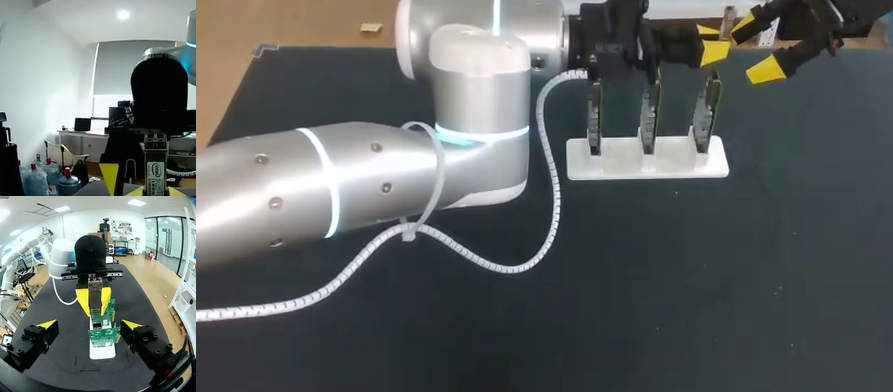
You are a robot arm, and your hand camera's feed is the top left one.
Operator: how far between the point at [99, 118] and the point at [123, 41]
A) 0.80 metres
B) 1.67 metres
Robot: B) 1.67 metres
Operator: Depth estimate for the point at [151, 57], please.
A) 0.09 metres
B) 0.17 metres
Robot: B) 0.17 metres
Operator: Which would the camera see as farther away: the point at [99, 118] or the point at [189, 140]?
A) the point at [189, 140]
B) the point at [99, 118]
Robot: B) the point at [99, 118]
